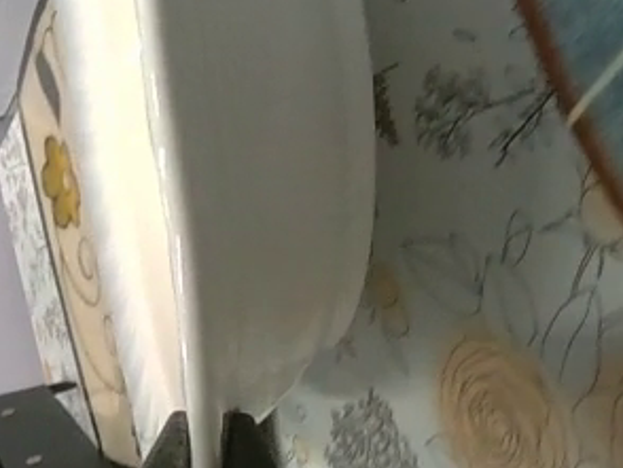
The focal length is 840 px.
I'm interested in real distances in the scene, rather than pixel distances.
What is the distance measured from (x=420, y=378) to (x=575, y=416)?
4.6cm

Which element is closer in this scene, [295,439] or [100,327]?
[295,439]

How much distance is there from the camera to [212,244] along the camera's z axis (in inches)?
4.77

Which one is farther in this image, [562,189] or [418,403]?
[418,403]

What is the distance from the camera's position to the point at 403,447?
20.0cm

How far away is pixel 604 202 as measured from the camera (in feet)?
0.446

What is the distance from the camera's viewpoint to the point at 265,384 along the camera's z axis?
5.90 inches

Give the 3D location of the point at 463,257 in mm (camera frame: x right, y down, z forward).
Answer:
(30, 5, 169)

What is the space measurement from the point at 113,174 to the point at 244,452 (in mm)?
147

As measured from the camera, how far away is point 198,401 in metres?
0.117

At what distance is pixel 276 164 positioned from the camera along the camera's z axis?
0.136m

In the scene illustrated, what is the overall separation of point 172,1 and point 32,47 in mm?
325

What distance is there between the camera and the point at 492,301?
163 mm

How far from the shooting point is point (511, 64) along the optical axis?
14.8cm

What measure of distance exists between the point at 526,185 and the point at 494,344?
3.3cm

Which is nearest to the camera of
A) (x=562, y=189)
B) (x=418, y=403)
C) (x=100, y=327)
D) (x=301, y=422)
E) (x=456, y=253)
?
(x=562, y=189)

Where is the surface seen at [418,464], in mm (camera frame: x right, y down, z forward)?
(25, 55, 196)

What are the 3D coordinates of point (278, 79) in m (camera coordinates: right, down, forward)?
(-0.005, -0.024, 0.135)

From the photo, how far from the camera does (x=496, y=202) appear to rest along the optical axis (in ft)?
0.517

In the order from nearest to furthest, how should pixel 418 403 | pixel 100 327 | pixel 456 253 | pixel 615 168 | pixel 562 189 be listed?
pixel 615 168 → pixel 562 189 → pixel 456 253 → pixel 418 403 → pixel 100 327

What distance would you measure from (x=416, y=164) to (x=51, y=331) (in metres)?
0.496

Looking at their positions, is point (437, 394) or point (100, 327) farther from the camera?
point (100, 327)
